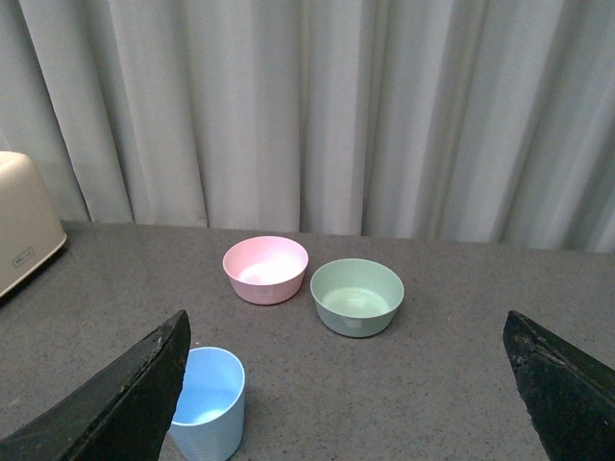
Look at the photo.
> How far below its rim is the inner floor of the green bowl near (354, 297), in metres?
~0.042 metres
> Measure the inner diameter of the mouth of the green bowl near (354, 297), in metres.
~0.109 metres
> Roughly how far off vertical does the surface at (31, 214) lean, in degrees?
~1 degree
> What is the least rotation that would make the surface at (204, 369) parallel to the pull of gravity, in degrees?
~4 degrees
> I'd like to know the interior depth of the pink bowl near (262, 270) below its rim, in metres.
~0.043 metres
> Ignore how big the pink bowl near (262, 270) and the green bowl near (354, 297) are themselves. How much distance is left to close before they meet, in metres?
~0.012 metres
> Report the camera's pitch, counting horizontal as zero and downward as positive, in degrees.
~30 degrees
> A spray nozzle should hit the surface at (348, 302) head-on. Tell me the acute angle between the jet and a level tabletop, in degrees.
~84 degrees
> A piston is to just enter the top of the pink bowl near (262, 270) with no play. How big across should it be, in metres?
~0.115 metres
